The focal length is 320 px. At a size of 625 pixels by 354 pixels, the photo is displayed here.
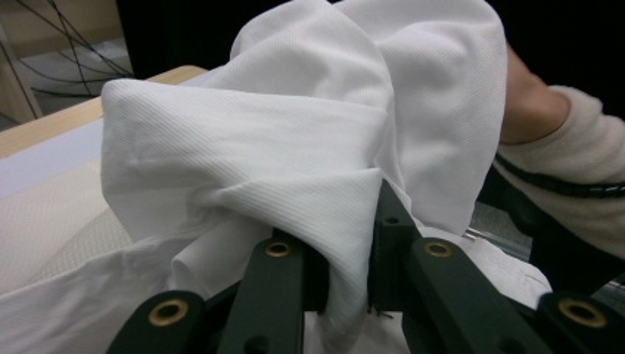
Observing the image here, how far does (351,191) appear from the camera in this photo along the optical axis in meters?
0.081

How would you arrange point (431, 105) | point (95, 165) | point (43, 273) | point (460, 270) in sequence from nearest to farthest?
point (460, 270) < point (431, 105) < point (43, 273) < point (95, 165)

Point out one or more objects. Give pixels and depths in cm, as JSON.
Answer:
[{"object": "white cloth", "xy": [295, 148], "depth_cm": 8.6}]

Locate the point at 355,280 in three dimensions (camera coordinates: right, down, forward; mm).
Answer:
(11, 25, 78)

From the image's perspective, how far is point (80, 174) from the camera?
0.364 metres

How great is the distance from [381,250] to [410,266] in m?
0.010

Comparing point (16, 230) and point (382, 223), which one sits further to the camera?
point (16, 230)

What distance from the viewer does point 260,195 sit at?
74 millimetres

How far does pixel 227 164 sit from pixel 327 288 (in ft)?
0.131

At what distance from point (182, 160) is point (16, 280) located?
28.6cm

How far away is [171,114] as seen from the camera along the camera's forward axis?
8.2 centimetres

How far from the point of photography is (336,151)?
0.289 ft

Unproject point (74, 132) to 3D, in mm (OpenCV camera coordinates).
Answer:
(-319, -61, 424)

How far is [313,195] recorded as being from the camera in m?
0.076

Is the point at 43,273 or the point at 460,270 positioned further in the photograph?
the point at 43,273

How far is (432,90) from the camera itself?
147mm

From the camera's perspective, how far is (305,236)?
7.2 cm

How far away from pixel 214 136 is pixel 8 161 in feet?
1.409
